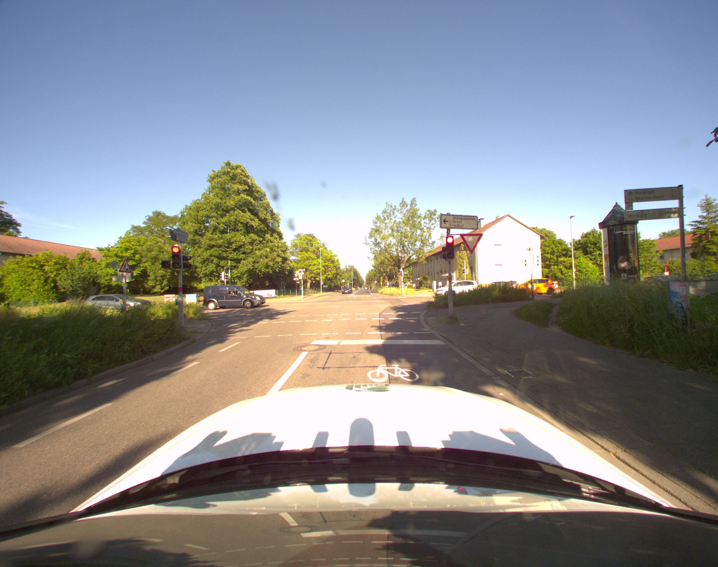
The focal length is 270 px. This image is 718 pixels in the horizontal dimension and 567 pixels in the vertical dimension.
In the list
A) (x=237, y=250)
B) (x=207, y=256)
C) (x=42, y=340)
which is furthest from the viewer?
(x=237, y=250)

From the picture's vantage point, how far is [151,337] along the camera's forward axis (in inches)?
265

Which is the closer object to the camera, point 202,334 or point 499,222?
point 202,334

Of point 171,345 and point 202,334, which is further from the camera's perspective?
point 202,334

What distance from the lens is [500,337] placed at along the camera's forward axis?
679 centimetres

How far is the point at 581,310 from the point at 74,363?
10.7 m

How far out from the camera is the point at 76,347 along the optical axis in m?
4.94

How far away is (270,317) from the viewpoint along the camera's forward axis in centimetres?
1340

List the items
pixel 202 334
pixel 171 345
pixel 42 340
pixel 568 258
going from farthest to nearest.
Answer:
pixel 568 258 > pixel 202 334 > pixel 171 345 > pixel 42 340

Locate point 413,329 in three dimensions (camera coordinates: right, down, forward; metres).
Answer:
(1.60, 1.52, 8.62)

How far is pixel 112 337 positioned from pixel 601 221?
74.4ft

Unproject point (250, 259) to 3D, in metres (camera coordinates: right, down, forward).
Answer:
(-12.12, -2.38, 28.79)

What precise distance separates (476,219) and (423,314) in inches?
188

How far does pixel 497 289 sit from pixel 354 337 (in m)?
10.4

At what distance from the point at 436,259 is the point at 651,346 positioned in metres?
49.8

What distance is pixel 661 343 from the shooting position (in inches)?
181

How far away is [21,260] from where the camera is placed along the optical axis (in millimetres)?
37179

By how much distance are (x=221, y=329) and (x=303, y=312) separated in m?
5.12

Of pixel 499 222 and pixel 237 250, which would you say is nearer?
pixel 237 250

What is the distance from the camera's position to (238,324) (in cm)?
1135

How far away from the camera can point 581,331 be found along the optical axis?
642 cm

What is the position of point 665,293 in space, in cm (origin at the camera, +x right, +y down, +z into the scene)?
(615, 23, 548)

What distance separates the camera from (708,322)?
171 inches
